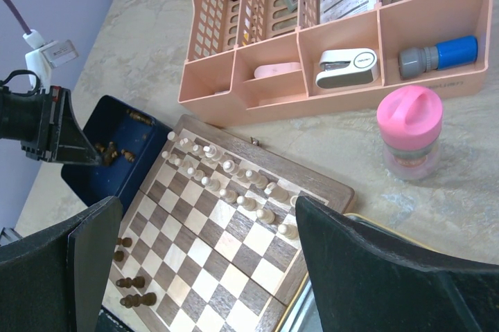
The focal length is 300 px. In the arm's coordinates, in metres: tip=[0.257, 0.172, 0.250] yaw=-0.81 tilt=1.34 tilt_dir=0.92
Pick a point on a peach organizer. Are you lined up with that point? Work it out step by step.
Peach organizer: pixel (341, 100)
Where the gripper would land if it went straight down: (329, 254)
Offset right in the picture ≈ 0.046 m
Offset up in the picture ≈ 0.166 m
Picture right, in the arm's axes = (cos(yaw), sin(yaw)) = (cos(-0.81), sin(-0.81)) = (0.689, -0.724)
Picture up, in the arm's axes = (-sin(yaw), cos(yaw)) = (0.724, 0.689)
Move = offset right · picture right + offset up · picture up = 0.046 · (0.689, -0.724) + 0.166 · (0.724, 0.689) = (0.152, 0.081) m
Goal = tip + move = (0.257, 0.172) + (0.152, 0.081) = (0.409, 0.253) m
Distance to move = √(0.152² + 0.081²) = 0.172 m
Lined up (within 0.02 m)? 0.172 ≥ 0.02, so no
